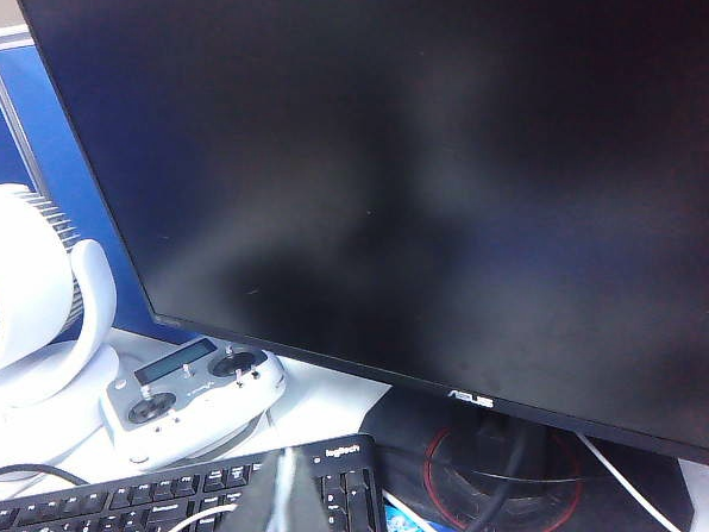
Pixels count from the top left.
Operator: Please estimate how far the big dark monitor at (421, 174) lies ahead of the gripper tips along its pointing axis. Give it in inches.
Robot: Roughly 7.8 in.
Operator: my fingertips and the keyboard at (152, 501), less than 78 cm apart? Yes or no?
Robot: Yes
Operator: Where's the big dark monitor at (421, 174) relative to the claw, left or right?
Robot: It's right for the big dark monitor at (421, 174).
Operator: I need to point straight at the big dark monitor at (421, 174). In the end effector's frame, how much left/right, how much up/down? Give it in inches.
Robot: The gripper should go 2.0 in to the right and 1.4 in down.
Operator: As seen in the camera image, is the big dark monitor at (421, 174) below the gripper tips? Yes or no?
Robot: No.
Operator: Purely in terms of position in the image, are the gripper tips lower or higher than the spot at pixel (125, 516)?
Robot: The gripper tips are higher in the image.
